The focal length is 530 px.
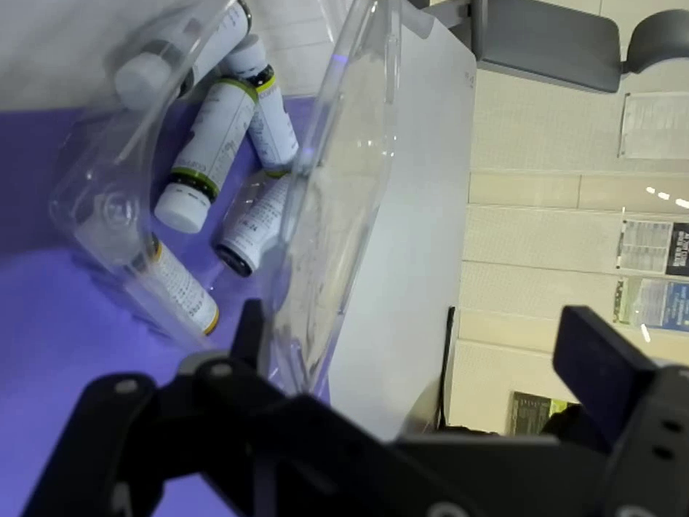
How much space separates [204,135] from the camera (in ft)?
0.803

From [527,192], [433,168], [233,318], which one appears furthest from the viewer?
[527,192]

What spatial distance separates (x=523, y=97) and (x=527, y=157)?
45.8 cm

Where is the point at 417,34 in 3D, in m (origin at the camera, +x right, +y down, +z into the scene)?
(0.084, -0.257, 0.620)

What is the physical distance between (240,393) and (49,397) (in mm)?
145

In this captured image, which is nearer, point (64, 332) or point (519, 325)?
point (64, 332)

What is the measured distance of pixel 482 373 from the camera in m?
4.709

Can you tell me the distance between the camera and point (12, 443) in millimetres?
196

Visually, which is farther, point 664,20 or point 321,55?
point 664,20

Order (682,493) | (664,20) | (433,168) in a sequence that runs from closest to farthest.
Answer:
(682,493) → (433,168) → (664,20)

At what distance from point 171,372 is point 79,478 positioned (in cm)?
20.0

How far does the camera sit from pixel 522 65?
1.336 meters

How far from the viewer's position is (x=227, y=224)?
11.50 inches

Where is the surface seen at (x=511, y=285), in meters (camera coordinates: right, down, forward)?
(1.379, 0.226, 4.497)

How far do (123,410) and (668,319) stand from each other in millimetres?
4744

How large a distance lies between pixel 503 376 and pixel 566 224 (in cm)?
137.7

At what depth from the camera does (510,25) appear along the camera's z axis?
1420 millimetres

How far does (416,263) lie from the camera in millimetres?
721

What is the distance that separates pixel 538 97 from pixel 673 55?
3056mm

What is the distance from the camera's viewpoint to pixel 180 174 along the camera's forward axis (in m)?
0.237

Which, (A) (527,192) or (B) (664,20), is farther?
(A) (527,192)

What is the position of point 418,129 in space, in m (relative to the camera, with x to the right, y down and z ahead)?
(0.090, -0.158, 0.662)

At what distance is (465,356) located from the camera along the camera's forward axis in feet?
15.544
